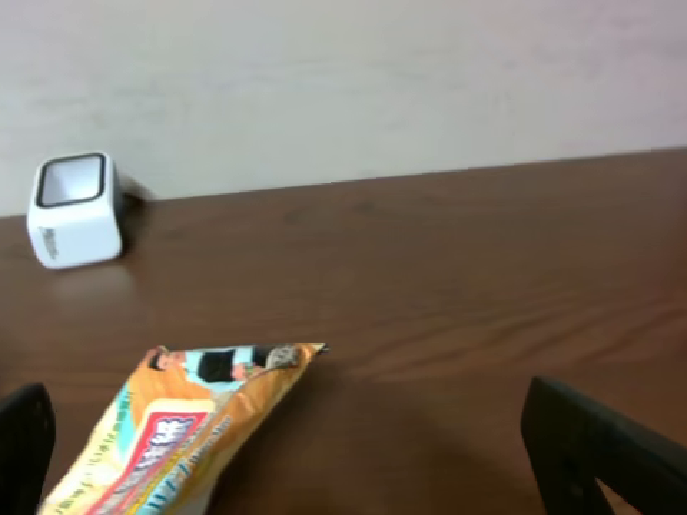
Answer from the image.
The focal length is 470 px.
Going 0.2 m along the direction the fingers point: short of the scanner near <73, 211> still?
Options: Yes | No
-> Yes
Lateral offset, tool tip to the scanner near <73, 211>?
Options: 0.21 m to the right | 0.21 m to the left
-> 0.21 m to the left
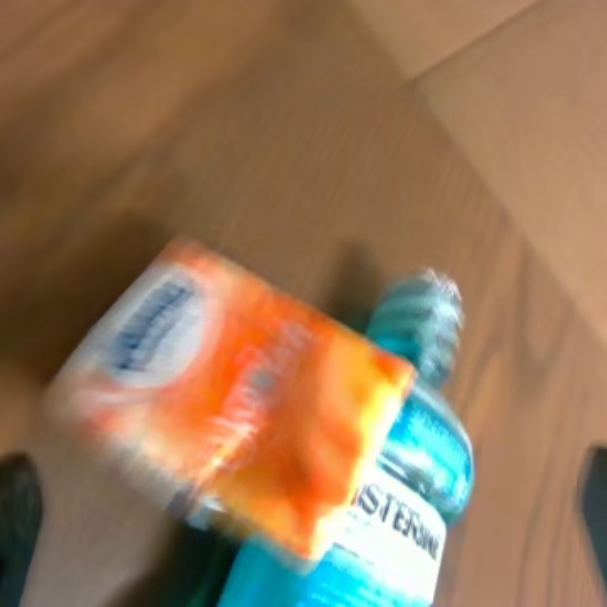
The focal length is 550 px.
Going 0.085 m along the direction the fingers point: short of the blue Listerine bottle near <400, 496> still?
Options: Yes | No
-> No
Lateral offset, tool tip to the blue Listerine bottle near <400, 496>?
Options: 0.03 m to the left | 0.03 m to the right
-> 0.03 m to the right
